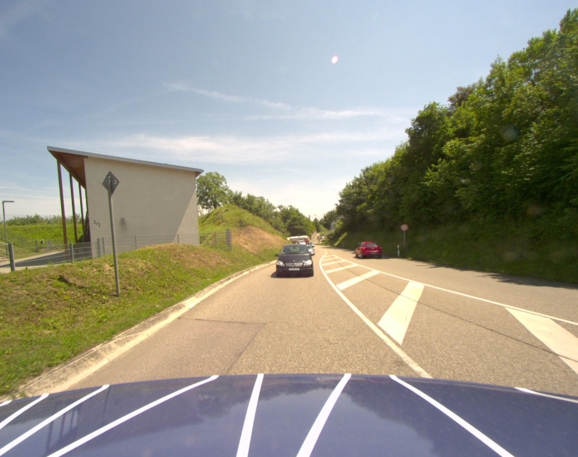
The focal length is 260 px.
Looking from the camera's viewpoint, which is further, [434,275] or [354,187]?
[354,187]

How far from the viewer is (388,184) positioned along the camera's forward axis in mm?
33713

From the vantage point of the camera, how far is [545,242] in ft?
42.0

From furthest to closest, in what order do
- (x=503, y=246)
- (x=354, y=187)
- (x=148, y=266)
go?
(x=354, y=187)
(x=503, y=246)
(x=148, y=266)

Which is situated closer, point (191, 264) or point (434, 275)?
point (191, 264)

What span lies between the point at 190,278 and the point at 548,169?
1580cm

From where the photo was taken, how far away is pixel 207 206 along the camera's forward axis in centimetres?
5658

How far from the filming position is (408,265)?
18.2m

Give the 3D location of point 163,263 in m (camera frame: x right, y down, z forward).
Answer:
(-4.94, 1.37, 9.45)

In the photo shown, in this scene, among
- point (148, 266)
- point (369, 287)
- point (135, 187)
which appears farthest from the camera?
point (135, 187)

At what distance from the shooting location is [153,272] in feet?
27.1

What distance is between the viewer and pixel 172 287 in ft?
26.2

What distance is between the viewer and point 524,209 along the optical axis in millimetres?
15410

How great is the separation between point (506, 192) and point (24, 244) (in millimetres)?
43069

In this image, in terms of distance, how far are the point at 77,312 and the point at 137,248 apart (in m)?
12.1

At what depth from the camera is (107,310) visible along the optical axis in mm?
5329

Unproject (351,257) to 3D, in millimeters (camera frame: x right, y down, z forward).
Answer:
(6456, 3148, 28375)

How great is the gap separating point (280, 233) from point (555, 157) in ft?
158

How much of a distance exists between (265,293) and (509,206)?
49.6 feet

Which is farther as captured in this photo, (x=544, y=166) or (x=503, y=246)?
(x=503, y=246)

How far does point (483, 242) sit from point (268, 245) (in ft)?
63.9

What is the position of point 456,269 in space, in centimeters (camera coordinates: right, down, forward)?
(916, 234, 1541)

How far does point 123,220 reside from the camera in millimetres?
15439
